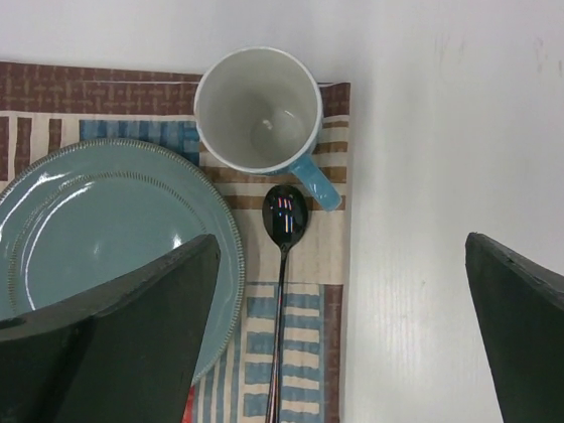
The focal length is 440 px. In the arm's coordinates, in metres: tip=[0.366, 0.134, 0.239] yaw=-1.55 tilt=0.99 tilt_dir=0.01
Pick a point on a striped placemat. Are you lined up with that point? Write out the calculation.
Striped placemat: pixel (6, 111)
Where the gripper would land, going straight down: (337, 239)
Offset right in the image ≈ -0.286 m
Offset up in the image ≈ 0.108 m
Image right, in the arm's axes = (cos(yaw), sin(yaw)) = (cos(-1.55), sin(-1.55)) = (0.021, -1.000)
Image up, in the arm's axes = (-sin(yaw), cos(yaw)) = (1.000, 0.021)
Move = offset right × image right + offset up × image up = -0.286 × (0.021, -1.000) + 0.108 × (1.000, 0.021) = (0.102, 0.288) m
Target = tip + move = (0.366, 0.134) + (0.102, 0.288) = (0.468, 0.422) m
Distance to move = √(0.102² + 0.288²) = 0.306 m
Lined up (within 0.02 m)? 0.306 ≥ 0.02, so no
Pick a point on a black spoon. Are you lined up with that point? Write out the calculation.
Black spoon: pixel (285, 214)
Where the gripper would land, going straight down: (337, 239)
Offset right in the image ≈ -0.043 m
Offset up in the image ≈ 0.020 m
Image right, in the arm's axes = (cos(yaw), sin(yaw)) = (cos(-1.55), sin(-1.55)) = (0.021, -1.000)
Image up, in the arm's axes = (-sin(yaw), cos(yaw)) = (1.000, 0.021)
Move = offset right × image right + offset up × image up = -0.043 × (0.021, -1.000) + 0.020 × (1.000, 0.021) = (0.019, 0.043) m
Target = tip + move = (0.366, 0.134) + (0.019, 0.043) = (0.385, 0.177) m
Distance to move = √(0.019² + 0.043²) = 0.047 m
Lined up (within 0.02 m)? 0.047 ≥ 0.02, so no
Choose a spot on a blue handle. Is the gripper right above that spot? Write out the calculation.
Blue handle: pixel (303, 168)
Where the gripper would land, going straight down: (337, 239)
Offset right in the image ≈ -0.023 m
Offset up in the image ≈ 0.046 m
Image right, in the arm's axes = (cos(yaw), sin(yaw)) = (cos(-1.55), sin(-1.55)) = (0.021, -1.000)
Image up, in the arm's axes = (-sin(yaw), cos(yaw)) = (1.000, 0.021)
Move = offset right × image right + offset up × image up = -0.023 × (0.021, -1.000) + 0.046 × (1.000, 0.021) = (0.046, 0.024) m
Target = tip + move = (0.366, 0.134) + (0.046, 0.024) = (0.412, 0.158) m
Distance to move = √(0.046² + 0.024²) = 0.052 m
Lined up (within 0.02 m)? 0.052 ≥ 0.02, so no
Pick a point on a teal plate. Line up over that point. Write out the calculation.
Teal plate: pixel (113, 200)
Where the gripper would land, going straight down: (337, 239)
Offset right in the image ≈ -0.188 m
Offset up in the image ≈ 0.031 m
Image right, in the arm's axes = (cos(yaw), sin(yaw)) = (cos(-1.55), sin(-1.55)) = (0.021, -1.000)
Image up, in the arm's axes = (-sin(yaw), cos(yaw)) = (1.000, 0.021)
Move = offset right × image right + offset up × image up = -0.188 × (0.021, -1.000) + 0.031 × (1.000, 0.021) = (0.027, 0.189) m
Target = tip + move = (0.366, 0.134) + (0.027, 0.189) = (0.393, 0.323) m
Distance to move = √(0.027² + 0.189²) = 0.191 m
Lined up before moving (within 0.02 m)? 0.191 ≥ 0.02, so no
